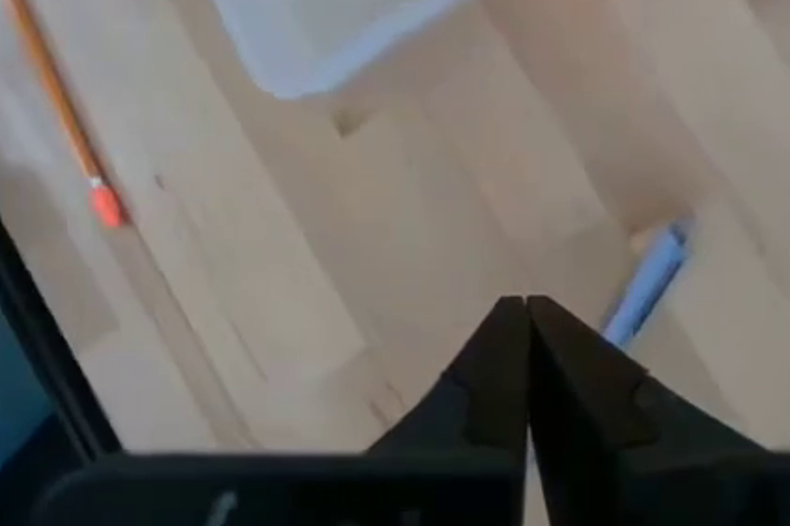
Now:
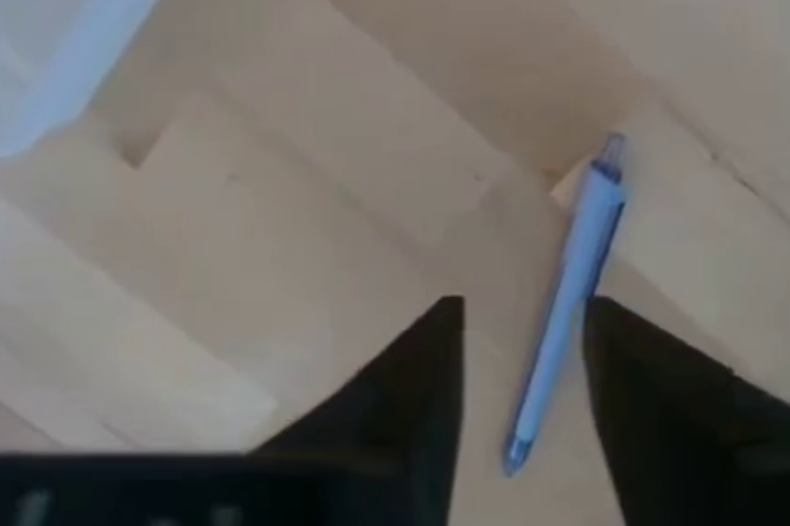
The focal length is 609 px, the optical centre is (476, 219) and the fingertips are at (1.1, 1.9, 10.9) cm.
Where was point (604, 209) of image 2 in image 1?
[665, 262]
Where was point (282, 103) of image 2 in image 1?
[462, 123]
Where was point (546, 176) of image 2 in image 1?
[628, 227]
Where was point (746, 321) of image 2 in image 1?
[756, 390]
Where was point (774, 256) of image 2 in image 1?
[789, 341]
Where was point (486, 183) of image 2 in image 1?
[583, 221]
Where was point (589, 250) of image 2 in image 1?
[645, 291]
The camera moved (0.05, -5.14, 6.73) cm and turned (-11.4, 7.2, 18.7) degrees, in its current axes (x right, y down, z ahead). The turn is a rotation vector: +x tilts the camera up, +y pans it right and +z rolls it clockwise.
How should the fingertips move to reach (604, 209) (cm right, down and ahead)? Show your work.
Same point in image 1: (665, 262)
Lens distortion: small
With the camera's turn undone = (665, 262) rotated by (11.4, -7.2, -18.7) degrees = (571, 93)
Disparity in y = 93 - 209 = -116 px
Pixels from centre = 93 - 219 = -126 px
Depth = (focal length * move down - pixels from centre * move ahead) / disparity = (609 * (-5.14) - (-126) * 6.73) / (-116) = (-3130.26 - (-847.98)) / (-116) = -2282.28 / (-116) = 19.7 cm
Right of the camera = (x - centre x) * depth / focal length = (604 - 476) * 19.7 / 609 = 4.1 cm
Down from the camera = (y - centre y) * depth / focal length = (209 - 219) * 19.7 / 609 = -0.3 cm
Offset = (right, down, depth) - fingertips = (4.1, -0.3, 19.7) - (1.1, 1.9, 10.9) = (3.0, -2.2, 8.8) cm
Between the fingers? no
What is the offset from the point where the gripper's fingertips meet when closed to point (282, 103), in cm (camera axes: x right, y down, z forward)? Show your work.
Same point in image 1: (462, 123)
Lens distortion: small
With the camera's turn undone = (462, 123) rotated by (11.4, -7.2, -18.7) degrees = (330, 16)
Disparity in y = 16 - 103 = -87 px
Pixels from centre = 16 - 219 = -203 px
Depth = (focal length * move down - pixels from centre * move ahead) / disparity = (609 * (-5.14) - (-203) * 6.73) / (-87) = (-3130.26 - (-1366.19)) / (-87) = -1764.07 / (-87) = 20.3 cm
Right of the camera = (x - centre x) * depth / focal length = (282 - 476) * 20.3 / 609 = -6.5 cm
Down from the camera = (y - centre y) * depth / focal length = (103 - 219) * 20.3 / 609 = -3.9 cm
Offset = (right, down, depth) - fingertips = (-6.5, -3.9, 20.3) - (1.1, 1.9, 10.9) = (-7.6, -5.8, 9.4) cm
Between the fingers? no
